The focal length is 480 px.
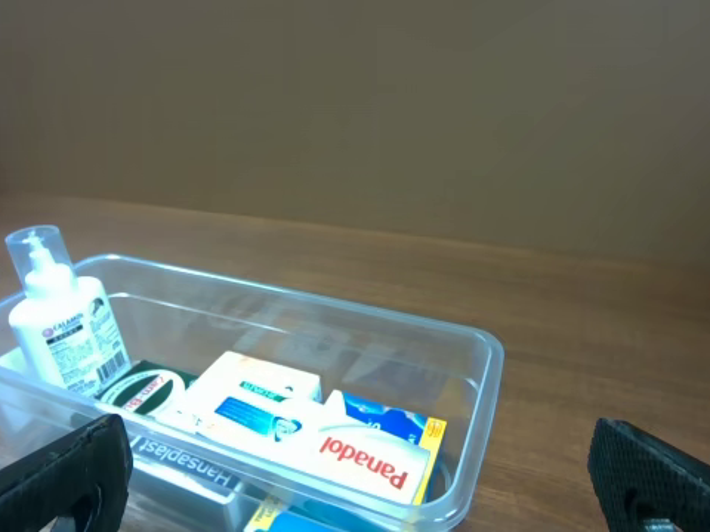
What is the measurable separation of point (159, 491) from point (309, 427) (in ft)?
0.31

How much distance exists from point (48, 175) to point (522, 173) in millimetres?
760

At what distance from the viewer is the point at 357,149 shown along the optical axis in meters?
0.62

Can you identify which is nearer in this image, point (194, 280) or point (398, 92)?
point (194, 280)

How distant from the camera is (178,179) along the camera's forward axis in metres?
0.73

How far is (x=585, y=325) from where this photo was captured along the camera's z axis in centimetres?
45.0

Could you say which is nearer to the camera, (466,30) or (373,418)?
(373,418)

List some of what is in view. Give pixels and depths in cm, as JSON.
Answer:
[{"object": "bottle", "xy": [59, 316], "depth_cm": 31.3}]

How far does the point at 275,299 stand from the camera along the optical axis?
333 mm

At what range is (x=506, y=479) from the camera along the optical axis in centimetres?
30.1

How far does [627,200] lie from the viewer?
0.54 m

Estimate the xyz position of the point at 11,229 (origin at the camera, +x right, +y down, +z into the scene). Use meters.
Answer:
(-0.490, -0.052, 0.697)

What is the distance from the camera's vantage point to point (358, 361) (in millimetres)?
334

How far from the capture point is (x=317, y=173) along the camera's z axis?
0.65 metres

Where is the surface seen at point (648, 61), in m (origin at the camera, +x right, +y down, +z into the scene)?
(0.293, -0.204, 0.463)

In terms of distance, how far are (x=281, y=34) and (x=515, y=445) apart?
0.51m

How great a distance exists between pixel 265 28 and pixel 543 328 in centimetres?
46.6
